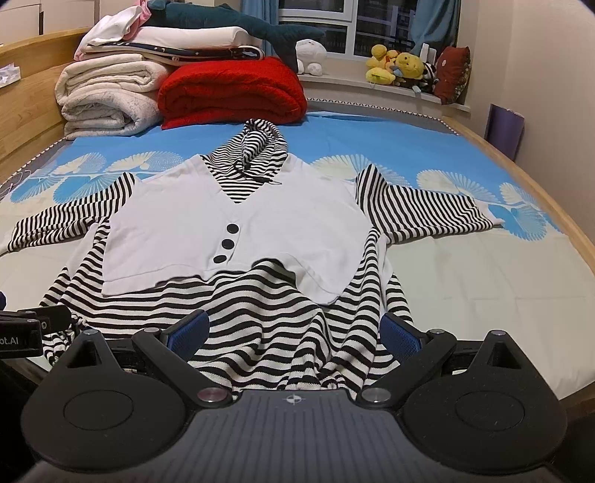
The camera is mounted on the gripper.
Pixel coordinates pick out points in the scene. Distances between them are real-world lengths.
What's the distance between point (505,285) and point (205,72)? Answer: Approx. 42 inches
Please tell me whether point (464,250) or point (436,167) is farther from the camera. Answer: Point (436,167)
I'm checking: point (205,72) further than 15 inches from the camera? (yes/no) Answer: Yes
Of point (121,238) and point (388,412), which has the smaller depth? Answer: Point (388,412)
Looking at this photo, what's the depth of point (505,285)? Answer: Approx. 15 inches
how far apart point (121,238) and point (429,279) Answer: Approx. 20 inches
